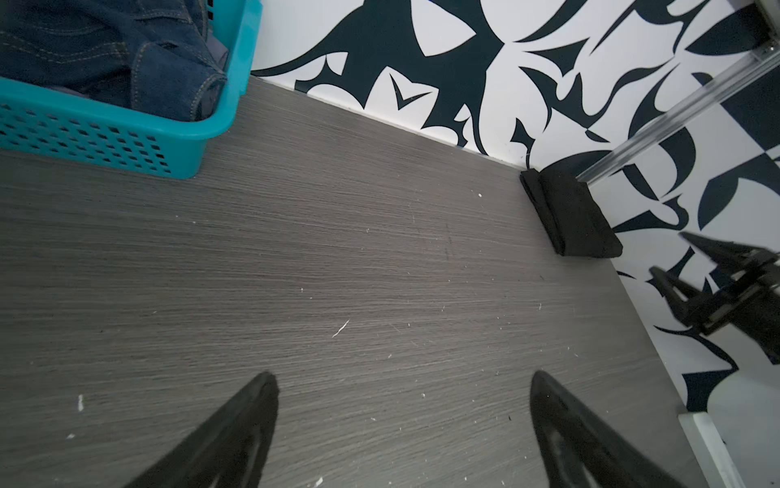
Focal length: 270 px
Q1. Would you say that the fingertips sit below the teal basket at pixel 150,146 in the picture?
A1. yes

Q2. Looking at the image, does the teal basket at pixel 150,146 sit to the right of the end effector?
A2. no

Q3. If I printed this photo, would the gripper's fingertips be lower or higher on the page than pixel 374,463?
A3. higher

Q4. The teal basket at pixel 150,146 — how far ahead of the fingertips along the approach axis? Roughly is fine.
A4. around 7 in

